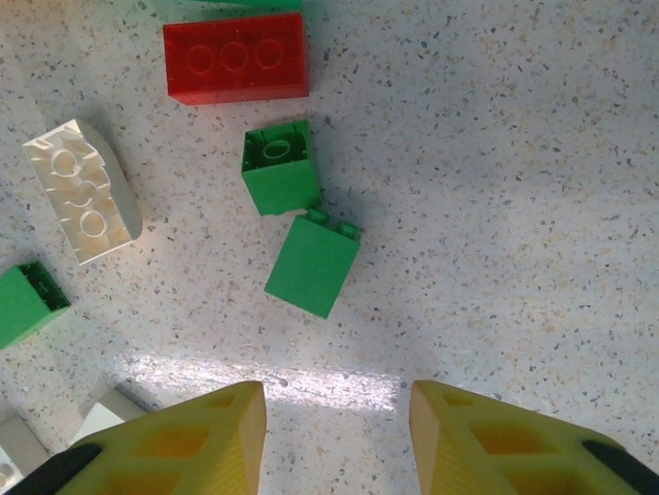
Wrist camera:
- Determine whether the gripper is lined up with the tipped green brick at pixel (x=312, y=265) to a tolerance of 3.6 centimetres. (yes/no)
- Yes
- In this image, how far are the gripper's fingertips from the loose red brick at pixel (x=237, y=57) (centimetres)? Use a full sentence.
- The loose red brick at pixel (x=237, y=57) is located 15.8 centimetres from the end effector's fingertips.
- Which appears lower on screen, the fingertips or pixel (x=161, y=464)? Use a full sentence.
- In the photo, pixel (x=161, y=464) appears lower than the fingertips.
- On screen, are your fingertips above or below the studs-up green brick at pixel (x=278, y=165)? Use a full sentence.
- The fingertips appear below the studs-up green brick at pixel (x=278, y=165) in the image.
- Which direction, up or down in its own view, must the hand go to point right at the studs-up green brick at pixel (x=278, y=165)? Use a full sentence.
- In the wrist camera frame, the gripper points at the studs-up green brick at pixel (x=278, y=165) by going up.
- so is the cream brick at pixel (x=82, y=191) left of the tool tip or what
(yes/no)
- Yes
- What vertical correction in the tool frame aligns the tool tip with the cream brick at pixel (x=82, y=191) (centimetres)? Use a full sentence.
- Measured in the wrist cam image, the cream brick at pixel (x=82, y=191)'s vertical distance from the end effector's aim line is 1.2 centimetres up.
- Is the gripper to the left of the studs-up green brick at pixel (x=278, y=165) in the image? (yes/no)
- No
